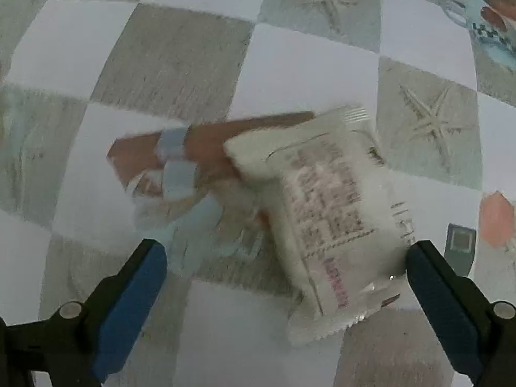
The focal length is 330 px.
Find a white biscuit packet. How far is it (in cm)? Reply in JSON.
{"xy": [339, 224], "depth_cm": 11.5}
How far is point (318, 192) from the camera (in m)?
0.119
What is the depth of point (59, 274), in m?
0.108
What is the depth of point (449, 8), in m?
0.186
